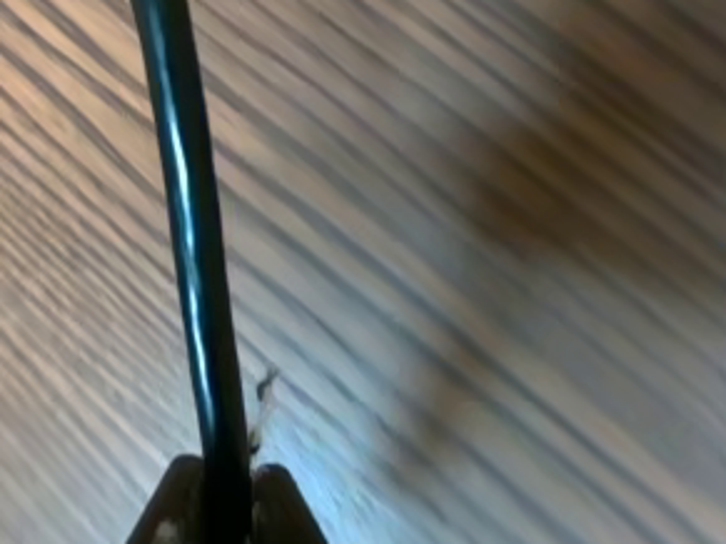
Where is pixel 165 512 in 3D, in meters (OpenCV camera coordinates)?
(-0.019, 0.023, 0.077)

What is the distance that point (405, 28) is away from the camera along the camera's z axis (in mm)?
127

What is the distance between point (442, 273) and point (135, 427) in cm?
7.2

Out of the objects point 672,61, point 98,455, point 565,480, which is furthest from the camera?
point 98,455

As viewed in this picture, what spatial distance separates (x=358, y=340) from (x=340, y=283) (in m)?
0.01

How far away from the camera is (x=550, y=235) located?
128mm

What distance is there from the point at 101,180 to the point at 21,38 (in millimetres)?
33

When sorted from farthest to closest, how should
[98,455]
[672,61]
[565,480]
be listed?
[98,455]
[565,480]
[672,61]

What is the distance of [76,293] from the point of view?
0.522 ft

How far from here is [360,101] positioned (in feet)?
0.43

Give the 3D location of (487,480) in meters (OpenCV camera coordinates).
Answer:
(0.020, 0.034, 0.142)

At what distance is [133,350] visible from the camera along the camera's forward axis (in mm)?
158

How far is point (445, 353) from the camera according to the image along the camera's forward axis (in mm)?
138

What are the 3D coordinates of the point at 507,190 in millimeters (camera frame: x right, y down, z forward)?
(22, -13, 128)

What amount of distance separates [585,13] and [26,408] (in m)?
0.14

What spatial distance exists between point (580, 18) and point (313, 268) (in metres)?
0.06

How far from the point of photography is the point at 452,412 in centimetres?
14.1

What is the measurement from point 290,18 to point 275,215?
1.32 inches

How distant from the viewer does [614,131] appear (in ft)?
0.40

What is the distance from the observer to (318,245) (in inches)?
5.52

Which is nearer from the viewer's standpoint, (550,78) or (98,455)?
(550,78)

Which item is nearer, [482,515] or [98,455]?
[482,515]

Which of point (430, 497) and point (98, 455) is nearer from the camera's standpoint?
point (430, 497)
